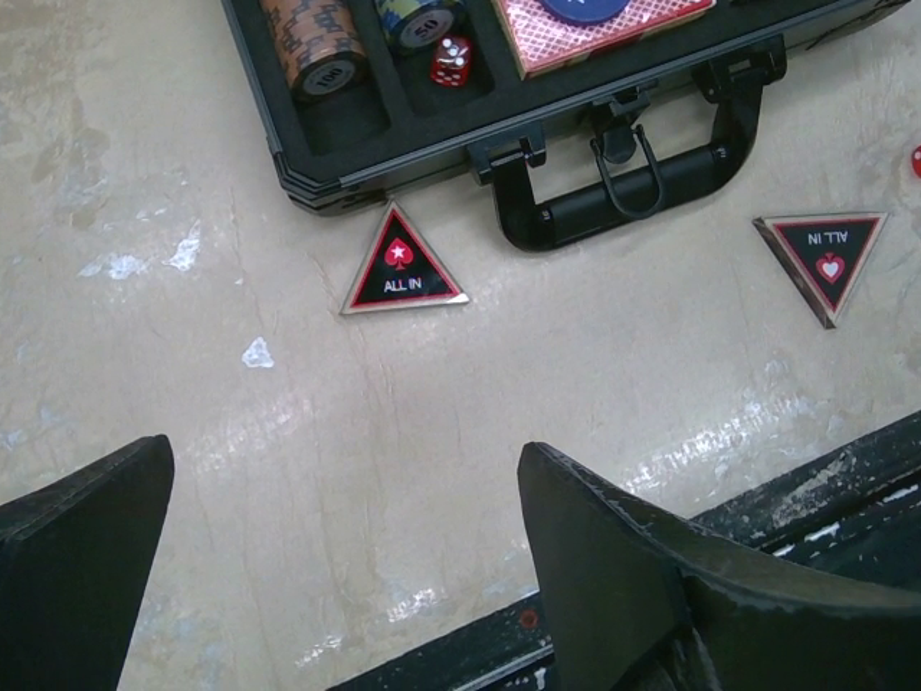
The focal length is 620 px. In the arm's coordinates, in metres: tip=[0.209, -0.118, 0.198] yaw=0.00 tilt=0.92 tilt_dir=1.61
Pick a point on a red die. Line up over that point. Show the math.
Red die: pixel (454, 51)
Going straight down, the gripper lands at: (377, 422)
Error right in the image: about 0.037 m
Error up in the image: about 0.178 m
Image right, in the arm's axes = (cos(yaw), sin(yaw)) = (cos(0.00), sin(0.00)) = (1.000, 0.000)
Image up, in the arm's axes = (-sin(yaw), cos(yaw)) = (0.000, 1.000)
Move = error right * image right + error up * image up = 0.037 * (1.000, 0.000) + 0.178 * (0.000, 1.000) = (0.037, 0.178) m
Target = tip + move = (0.209, -0.118) + (0.037, 0.178) = (0.246, 0.060) m
Distance to move = sqrt(0.037^2 + 0.178^2) = 0.182 m
Already lined up (within 0.02 m)? 0.182 >= 0.02, so no
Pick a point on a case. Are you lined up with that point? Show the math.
Case: pixel (399, 133)
Going straight down, the gripper lands at: (377, 422)
Error right in the image: about 0.012 m
Error up in the image: about 0.137 m
Image right, in the arm's axes = (cos(yaw), sin(yaw)) = (cos(0.00), sin(0.00)) = (1.000, 0.000)
Image up, in the arm's axes = (-sin(yaw), cos(yaw)) = (0.000, 1.000)
Move = error right * image right + error up * image up = 0.012 * (1.000, 0.000) + 0.137 * (0.000, 1.000) = (0.012, 0.137) m
Target = tip + move = (0.209, -0.118) + (0.012, 0.137) = (0.221, 0.019) m
Distance to move = sqrt(0.012^2 + 0.137^2) = 0.138 m
Lined up (within 0.02 m)? 0.138 >= 0.02, so no
